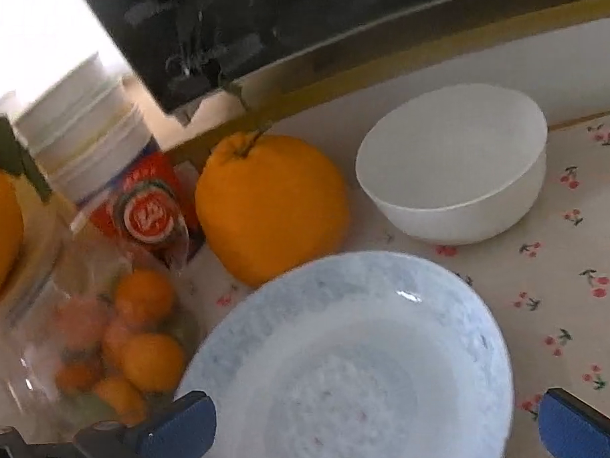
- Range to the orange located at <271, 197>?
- 10.5 inches
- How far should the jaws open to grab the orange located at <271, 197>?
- 3.4 inches
